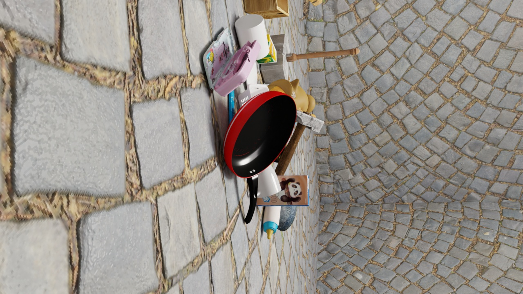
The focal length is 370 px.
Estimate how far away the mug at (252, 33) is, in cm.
97.6
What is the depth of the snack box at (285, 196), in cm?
109.0
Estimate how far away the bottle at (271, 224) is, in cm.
116.5
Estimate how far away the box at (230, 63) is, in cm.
78.6
